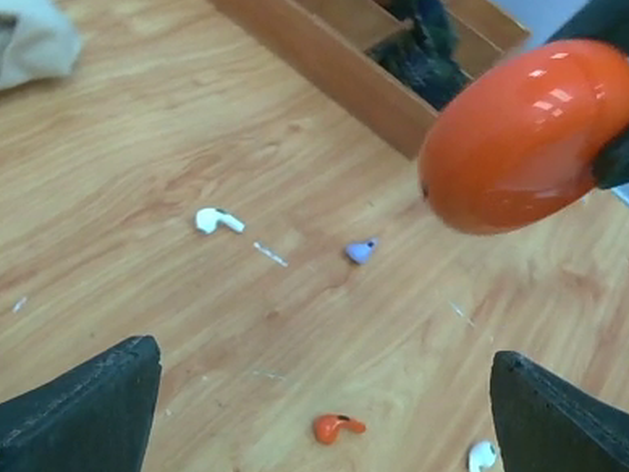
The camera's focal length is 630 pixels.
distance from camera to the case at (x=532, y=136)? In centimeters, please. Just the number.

11.6

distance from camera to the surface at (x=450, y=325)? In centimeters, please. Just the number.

44.5

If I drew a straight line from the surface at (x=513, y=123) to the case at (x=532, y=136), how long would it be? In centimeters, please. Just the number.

0.4

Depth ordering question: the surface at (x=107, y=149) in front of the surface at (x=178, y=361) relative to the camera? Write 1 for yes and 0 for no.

0

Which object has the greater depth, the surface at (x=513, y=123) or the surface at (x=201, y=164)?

surface at (x=201, y=164)

